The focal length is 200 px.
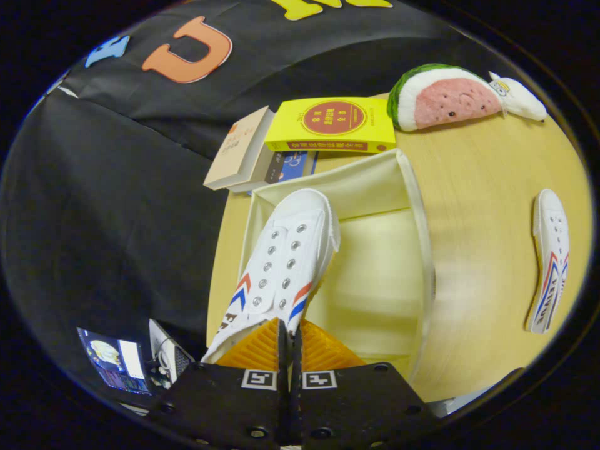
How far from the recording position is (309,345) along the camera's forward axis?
9.8cm

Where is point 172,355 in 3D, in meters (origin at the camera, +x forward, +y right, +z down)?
(0.463, -0.472, 0.553)

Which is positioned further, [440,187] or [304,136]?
[304,136]

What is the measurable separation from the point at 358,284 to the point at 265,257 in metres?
0.186

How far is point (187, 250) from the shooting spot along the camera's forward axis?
76.8cm

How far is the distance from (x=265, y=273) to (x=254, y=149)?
0.357 m

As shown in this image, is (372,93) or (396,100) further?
(372,93)

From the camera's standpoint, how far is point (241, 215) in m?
0.560

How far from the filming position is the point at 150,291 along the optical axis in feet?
2.060

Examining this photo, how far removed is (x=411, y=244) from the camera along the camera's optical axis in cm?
26.6

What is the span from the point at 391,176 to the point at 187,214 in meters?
0.810

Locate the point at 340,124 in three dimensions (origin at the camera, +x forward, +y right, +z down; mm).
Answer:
(349, 81, -230)

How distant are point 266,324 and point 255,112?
0.612 meters

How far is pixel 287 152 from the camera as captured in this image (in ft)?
1.446

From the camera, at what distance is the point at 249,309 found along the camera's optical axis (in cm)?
14.1

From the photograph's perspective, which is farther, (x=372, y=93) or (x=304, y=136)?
(x=372, y=93)

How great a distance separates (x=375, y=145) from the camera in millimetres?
332

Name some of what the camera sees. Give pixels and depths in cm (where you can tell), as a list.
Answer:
- watermelon-slice plush (447, 97)
- screen (115, 359)
- white canvas shoe (284, 262): 15.0 cm
- small white plush (519, 100)
- open cream fabric storage box (419, 206): 13.8 cm
- beige book (237, 150): 42.9 cm
